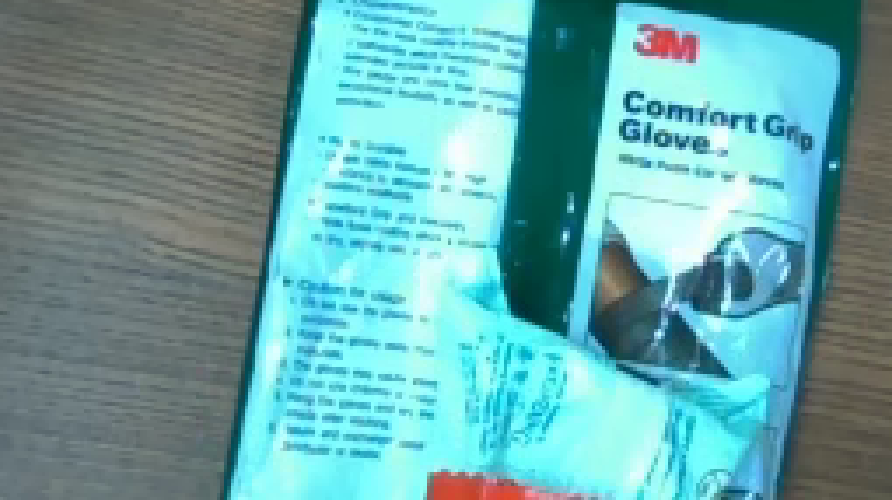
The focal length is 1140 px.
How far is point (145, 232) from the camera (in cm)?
26.7
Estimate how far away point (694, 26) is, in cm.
28.0
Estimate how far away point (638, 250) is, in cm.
26.7
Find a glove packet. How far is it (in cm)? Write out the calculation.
Location: (568, 166)
Edge pixels: (263, 253), (801, 347)
Size in pixels = sqrt((801 - 263)**2 + (347 - 253)**2) = 546 px
Actual size ~ 12.7 cm
Depth = focal length * actual size / size in pixels = 1140 * 12.7 / 546 = 26.5 cm
